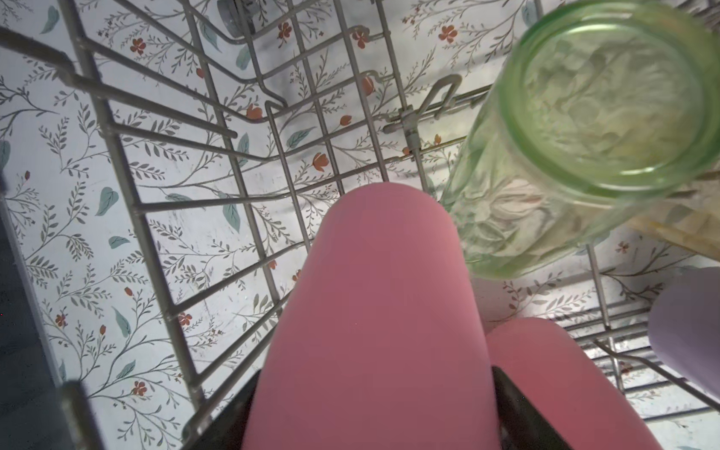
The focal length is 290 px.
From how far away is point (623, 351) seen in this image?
242 millimetres

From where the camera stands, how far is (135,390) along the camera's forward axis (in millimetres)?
317

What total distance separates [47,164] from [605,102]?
0.448m

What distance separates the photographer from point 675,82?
72mm

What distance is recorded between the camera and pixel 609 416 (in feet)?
0.439

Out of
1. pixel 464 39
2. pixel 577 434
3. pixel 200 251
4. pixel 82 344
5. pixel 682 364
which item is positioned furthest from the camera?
pixel 82 344

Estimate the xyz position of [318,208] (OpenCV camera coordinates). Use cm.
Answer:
(-3.8, -1.4, 27.2)

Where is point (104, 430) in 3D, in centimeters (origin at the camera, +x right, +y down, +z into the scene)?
(-27.3, 20.5, 32.8)

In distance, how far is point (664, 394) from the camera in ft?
0.786

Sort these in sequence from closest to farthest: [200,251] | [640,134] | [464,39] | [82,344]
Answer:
[640,134], [464,39], [200,251], [82,344]

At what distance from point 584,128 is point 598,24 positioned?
30 mm

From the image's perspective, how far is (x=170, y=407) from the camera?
313mm

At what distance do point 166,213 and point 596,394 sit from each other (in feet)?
1.178

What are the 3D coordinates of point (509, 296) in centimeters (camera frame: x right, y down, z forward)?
(13.5, 6.0, 25.2)

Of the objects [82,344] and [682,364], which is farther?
[82,344]

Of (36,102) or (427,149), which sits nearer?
(427,149)

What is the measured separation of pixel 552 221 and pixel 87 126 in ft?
1.311

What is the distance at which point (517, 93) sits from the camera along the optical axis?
8.1 cm

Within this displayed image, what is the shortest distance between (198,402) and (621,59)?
18.1cm

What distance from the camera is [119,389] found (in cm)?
32.0

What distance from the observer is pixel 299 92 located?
10.38 inches

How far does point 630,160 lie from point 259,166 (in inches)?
10.42
